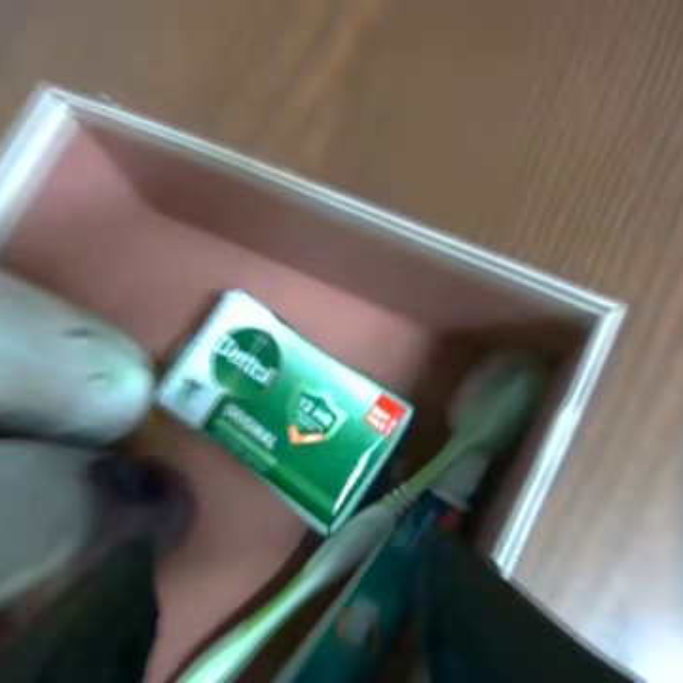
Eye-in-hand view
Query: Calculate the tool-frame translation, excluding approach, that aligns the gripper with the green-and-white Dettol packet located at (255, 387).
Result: left by 7 millimetres, down by 48 millimetres
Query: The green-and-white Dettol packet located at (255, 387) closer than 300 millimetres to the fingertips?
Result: yes
